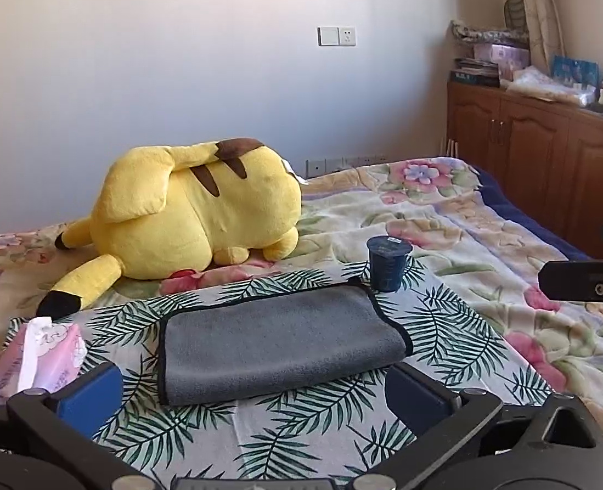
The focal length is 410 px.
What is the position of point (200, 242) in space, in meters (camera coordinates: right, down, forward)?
(-0.169, -0.004, 0.673)

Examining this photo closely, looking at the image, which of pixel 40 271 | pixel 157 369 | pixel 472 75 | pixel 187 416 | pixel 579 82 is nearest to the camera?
pixel 187 416

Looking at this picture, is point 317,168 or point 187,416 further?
point 317,168

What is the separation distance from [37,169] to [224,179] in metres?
1.212

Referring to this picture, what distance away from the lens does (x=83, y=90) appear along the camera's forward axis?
1353mm

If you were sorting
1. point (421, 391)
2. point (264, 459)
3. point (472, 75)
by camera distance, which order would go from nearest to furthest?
1. point (421, 391)
2. point (264, 459)
3. point (472, 75)

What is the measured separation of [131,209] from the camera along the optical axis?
59.2 cm

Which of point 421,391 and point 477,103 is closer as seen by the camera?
point 421,391

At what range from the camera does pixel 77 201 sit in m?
1.527

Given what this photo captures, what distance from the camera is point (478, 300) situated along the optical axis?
601 mm

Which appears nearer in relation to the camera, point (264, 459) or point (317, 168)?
point (264, 459)

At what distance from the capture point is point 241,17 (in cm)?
143.3

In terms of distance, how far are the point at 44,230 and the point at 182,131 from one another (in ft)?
2.726

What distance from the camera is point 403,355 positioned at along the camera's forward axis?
1.464 feet

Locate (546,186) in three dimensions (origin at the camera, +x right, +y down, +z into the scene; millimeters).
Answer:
(935, -231, 1339)

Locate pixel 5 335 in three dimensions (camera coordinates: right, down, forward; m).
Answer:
(-0.458, 0.136, 0.503)

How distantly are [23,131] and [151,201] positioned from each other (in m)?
1.201

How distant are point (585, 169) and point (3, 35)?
7.210ft

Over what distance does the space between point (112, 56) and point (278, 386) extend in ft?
4.782

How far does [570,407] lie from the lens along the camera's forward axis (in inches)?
3.11

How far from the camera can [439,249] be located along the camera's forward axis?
747 millimetres

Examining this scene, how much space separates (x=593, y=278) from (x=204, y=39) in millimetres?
1601

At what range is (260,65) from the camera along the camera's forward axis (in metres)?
1.539
